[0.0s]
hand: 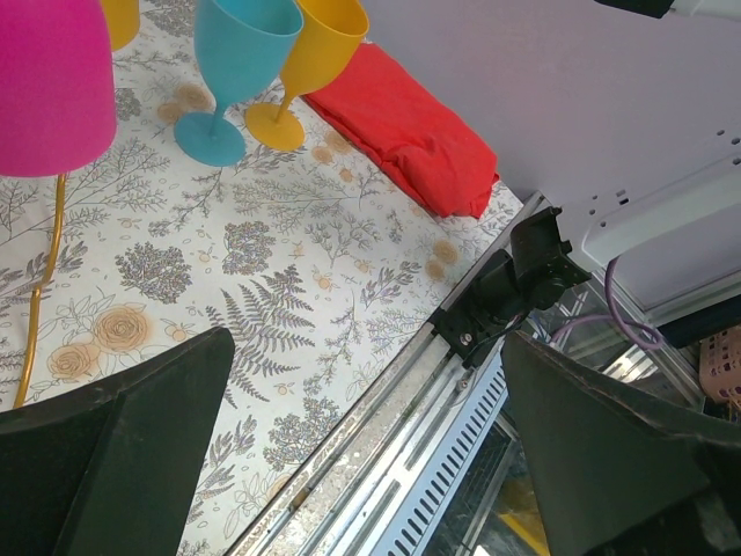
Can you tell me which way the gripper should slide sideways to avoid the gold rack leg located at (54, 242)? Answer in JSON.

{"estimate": "right"}

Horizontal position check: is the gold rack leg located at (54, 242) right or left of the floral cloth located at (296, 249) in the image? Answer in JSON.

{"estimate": "left"}

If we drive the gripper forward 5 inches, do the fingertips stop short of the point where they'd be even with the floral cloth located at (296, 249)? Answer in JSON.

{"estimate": true}

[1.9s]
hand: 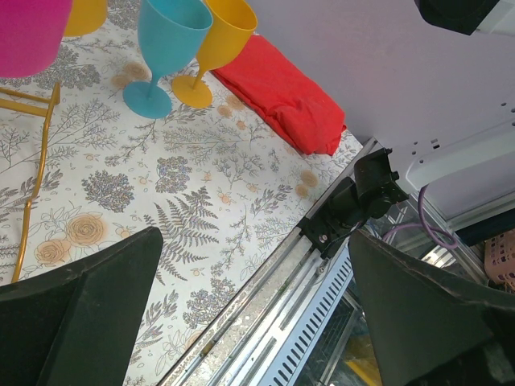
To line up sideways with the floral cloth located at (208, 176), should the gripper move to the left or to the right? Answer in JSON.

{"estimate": "left"}

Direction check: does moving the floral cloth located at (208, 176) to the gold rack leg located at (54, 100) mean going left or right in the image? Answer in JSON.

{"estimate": "left"}

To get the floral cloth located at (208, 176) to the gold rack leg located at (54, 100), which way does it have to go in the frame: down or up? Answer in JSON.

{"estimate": "up"}

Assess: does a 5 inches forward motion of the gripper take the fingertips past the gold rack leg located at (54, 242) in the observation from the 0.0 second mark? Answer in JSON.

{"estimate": false}

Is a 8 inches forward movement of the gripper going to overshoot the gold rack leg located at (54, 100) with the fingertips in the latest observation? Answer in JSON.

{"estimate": false}

